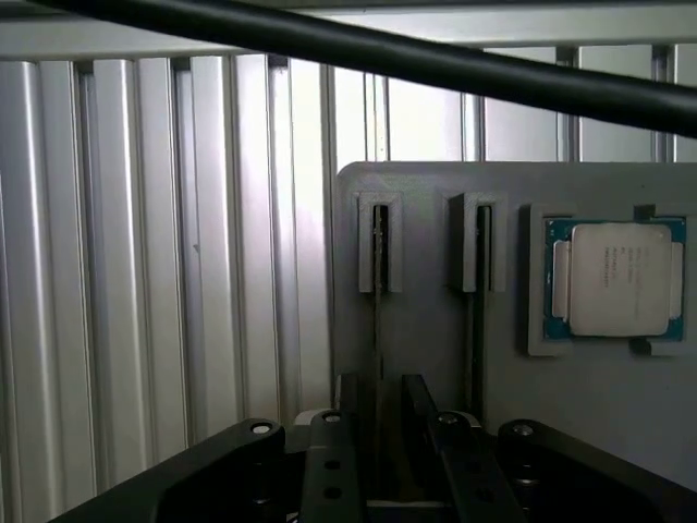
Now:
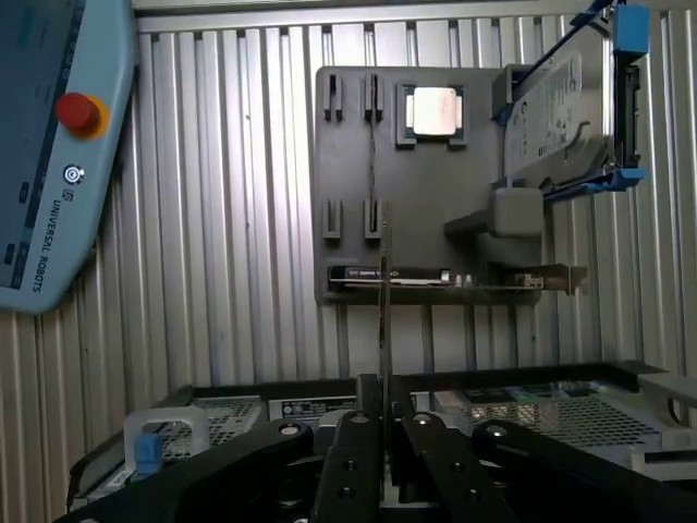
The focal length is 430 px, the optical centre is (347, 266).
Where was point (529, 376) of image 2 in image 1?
out of view
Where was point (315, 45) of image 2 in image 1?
[347, 97]
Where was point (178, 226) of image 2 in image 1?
[44, 483]
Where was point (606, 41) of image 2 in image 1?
out of view
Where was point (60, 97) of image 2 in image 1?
out of view
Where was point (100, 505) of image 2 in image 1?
on the gripper
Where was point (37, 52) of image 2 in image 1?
out of view
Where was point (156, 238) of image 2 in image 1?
out of view
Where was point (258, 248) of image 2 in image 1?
out of view
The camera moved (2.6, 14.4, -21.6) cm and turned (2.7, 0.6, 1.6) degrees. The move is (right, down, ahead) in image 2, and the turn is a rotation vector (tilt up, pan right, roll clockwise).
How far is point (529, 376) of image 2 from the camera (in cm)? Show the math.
In image 1: out of view, so can't triangulate
Depth ~ 38.2 cm
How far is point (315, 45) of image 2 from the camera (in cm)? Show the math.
In image 1: (347, 97)
Lens distortion: small
With the camera's turn undone = (347, 97) rotated by (-2.7, -0.6, -1.6) degrees = (338, 120)
Parallax in y = 120 - 45 = 75 px
Pixels from centre = 120 - 266 = -146 px
Depth = (focal length * move down - pixels from centre * move ahead) / parallax = (430 * 14.4 - (-146) * (-21.6)) / 75 = (6192 - 3153.6) / 75 = 3038.4 / 75 = 40.5 cm
